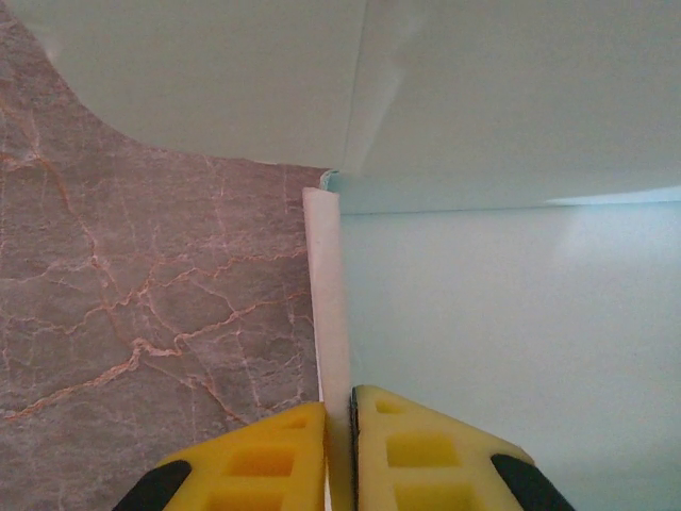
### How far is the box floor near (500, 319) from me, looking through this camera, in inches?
approximately 5.2 in

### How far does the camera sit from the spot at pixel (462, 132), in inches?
approximately 5.3 in

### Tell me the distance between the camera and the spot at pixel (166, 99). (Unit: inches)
approximately 5.0 in

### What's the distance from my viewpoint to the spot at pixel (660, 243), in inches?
approximately 5.4 in

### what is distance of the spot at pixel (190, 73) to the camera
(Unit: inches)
approximately 4.9 in

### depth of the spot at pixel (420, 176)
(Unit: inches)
approximately 5.1 in

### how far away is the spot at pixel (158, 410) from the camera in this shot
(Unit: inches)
approximately 4.8 in

